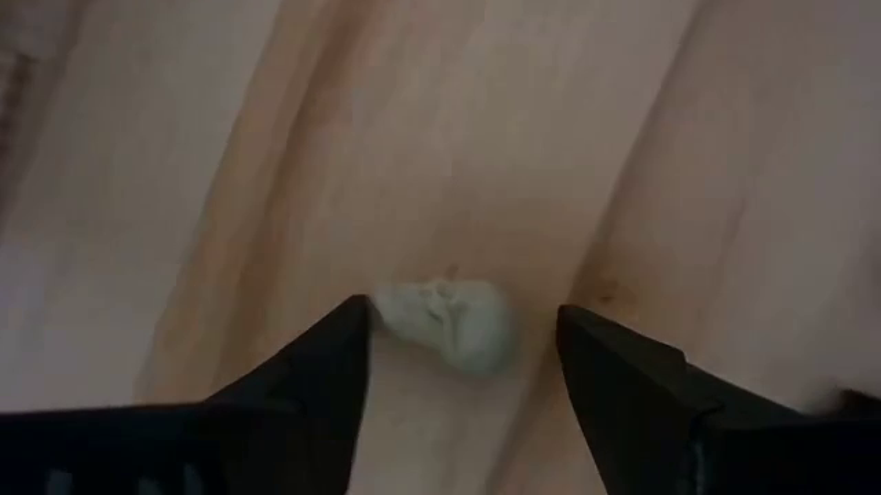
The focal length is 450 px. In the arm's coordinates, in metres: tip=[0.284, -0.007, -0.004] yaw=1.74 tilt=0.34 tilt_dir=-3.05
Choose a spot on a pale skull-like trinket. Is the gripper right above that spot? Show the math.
Pale skull-like trinket: at (448, 323)
Going straight down, the gripper lands at: (485, 329)
Offset right in the picture ≈ -0.010 m
Offset up in the picture ≈ 0.003 m
Picture right, in the arm's axes = (cos(yaw), sin(yaw)) = (cos(1.74), sin(1.74)) = (-0.168, 0.986)
Picture up, in the arm's axes = (-sin(yaw), cos(yaw)) = (-0.986, -0.168)
Move = offset right × picture right + offset up × picture up = -0.010 × (-0.168, 0.986) + 0.003 × (-0.986, -0.168) = (-0.001, -0.010) m
New position = tip + move = (0.284, -0.007) + (-0.001, -0.010) = (0.283, -0.017) m
Distance to move = √((-0.001)² + (-0.010)²) = 0.010 m
Lined up (within 0.02 m)? 0.010 < 0.02, so yes
